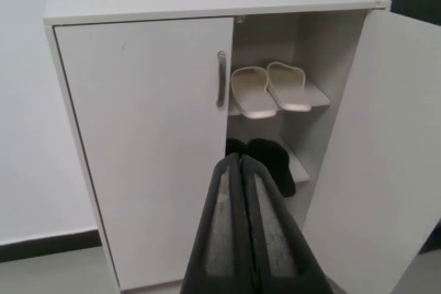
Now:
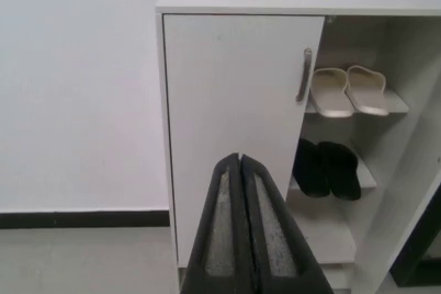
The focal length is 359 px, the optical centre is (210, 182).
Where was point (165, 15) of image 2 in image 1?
[56, 27]
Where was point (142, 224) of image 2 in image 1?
[77, 247]
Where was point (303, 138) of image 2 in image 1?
[232, 139]
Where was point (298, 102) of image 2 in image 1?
[219, 107]
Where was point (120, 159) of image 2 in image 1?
[41, 183]
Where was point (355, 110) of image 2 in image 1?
[279, 108]
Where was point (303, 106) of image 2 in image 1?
[225, 111]
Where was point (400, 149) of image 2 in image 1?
[327, 141]
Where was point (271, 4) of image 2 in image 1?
[174, 7]
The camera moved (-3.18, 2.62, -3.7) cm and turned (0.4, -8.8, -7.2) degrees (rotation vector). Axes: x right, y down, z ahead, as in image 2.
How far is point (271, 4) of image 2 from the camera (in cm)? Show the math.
In image 1: (174, 7)
Lens distortion: small
Without the rotation = (174, 7) rotated by (-0.4, 8.8, 7.2) degrees = (251, 10)
Disparity in x = 251 - 271 = -20 px
Pixels from centre = 251 - 210 = 41 px
Depth = (focal length * move right - pixels from centre * move ahead) / disparity = (359 * (-3.18) - 41 * (-3.7)) / (-20) = (-1141.62 - (-151.7)) / (-20) = -989.92 / (-20) = 49.5 cm
